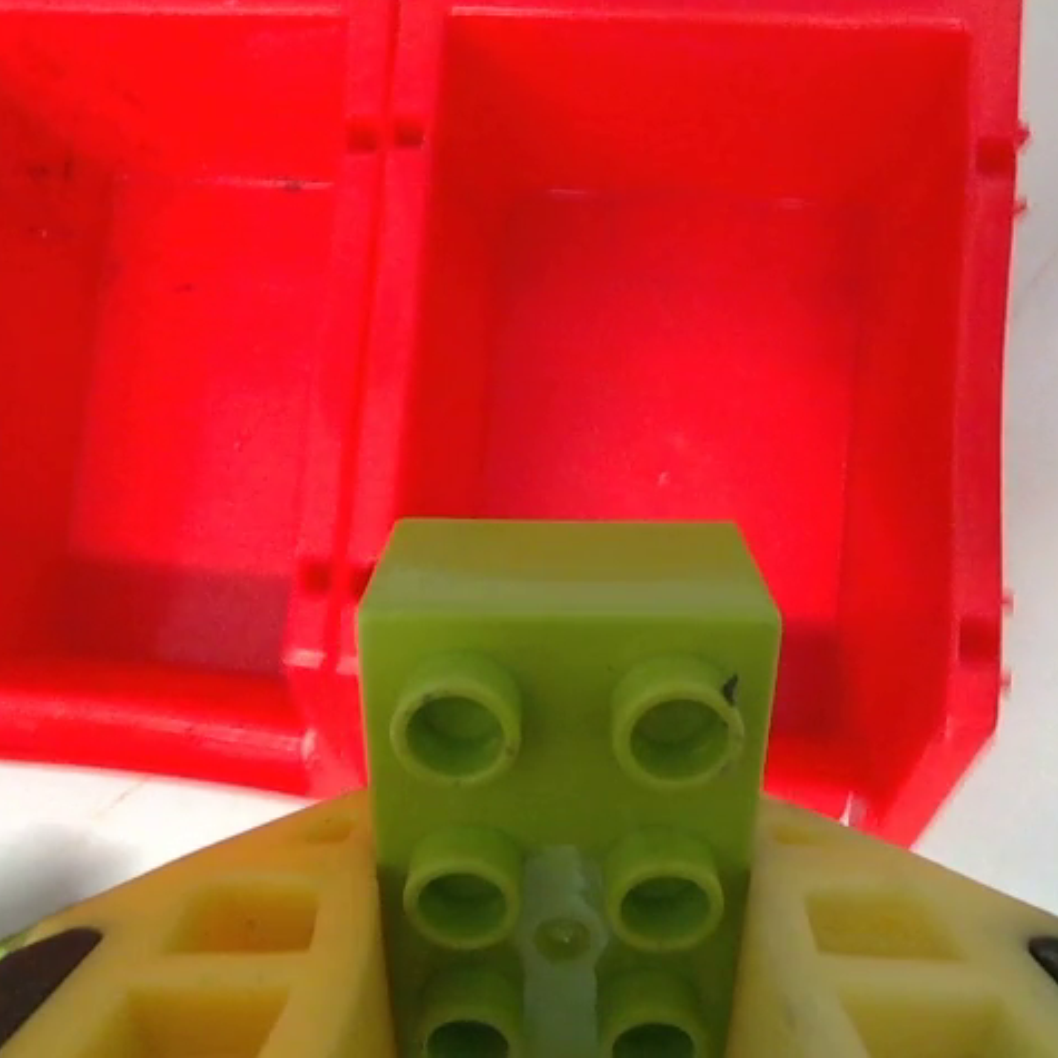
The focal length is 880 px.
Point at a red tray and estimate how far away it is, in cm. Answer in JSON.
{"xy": [226, 283], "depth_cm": 25.4}
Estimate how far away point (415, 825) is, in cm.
7.2
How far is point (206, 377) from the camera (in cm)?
25.3
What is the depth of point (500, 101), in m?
0.200
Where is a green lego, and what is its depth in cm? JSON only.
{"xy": [566, 678], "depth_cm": 6.7}
